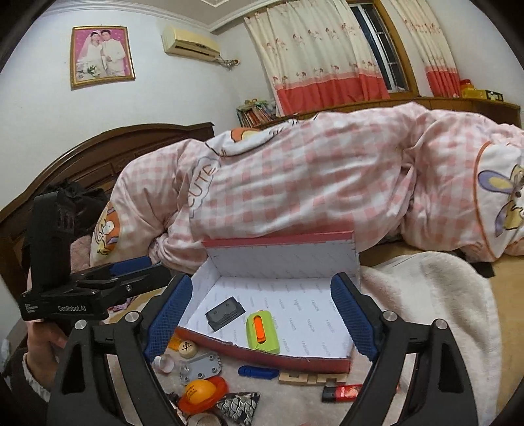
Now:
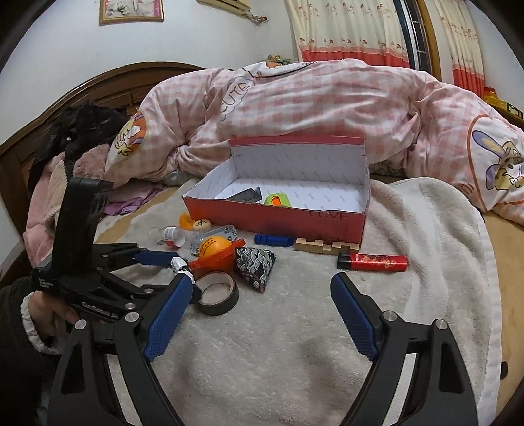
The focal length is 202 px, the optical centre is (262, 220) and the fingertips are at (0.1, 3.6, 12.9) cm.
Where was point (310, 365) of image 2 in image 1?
out of view
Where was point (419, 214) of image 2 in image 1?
[420, 304]
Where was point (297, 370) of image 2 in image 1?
out of view
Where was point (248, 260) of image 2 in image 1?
[230, 410]
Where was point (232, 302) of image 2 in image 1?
out of view
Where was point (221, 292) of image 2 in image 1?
[211, 423]
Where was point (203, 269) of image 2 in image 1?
[191, 411]
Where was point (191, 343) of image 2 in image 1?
out of view
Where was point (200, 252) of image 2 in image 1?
[186, 395]
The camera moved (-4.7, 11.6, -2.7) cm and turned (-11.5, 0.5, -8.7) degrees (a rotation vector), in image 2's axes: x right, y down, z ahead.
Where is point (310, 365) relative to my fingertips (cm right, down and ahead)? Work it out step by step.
Match in image 1: out of view, so can't triangulate
Depth ≈ 11.9 cm
Right of the camera ≈ 3.6 cm
Down from the camera ≈ 10.9 cm
From the fingertips = (right, down, depth) - fingertips = (3.6, 10.9, 11.9) - (0.1, 3.6, 12.9) = (3.5, 7.3, -1.0) cm
Between the fingers? no
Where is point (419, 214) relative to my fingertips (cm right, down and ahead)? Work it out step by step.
Match in image 1: (420, 304)
Lens distortion: too large to triangulate
Depth ≈ 22.5 cm
Right of the camera ≈ 22.7 cm
Down from the camera ≈ -0.9 cm
From the fingertips = (right, down, depth) - fingertips = (22.7, -0.9, 22.5) - (0.1, 3.6, 12.9) = (22.6, -4.5, 9.6) cm
Between the fingers? no
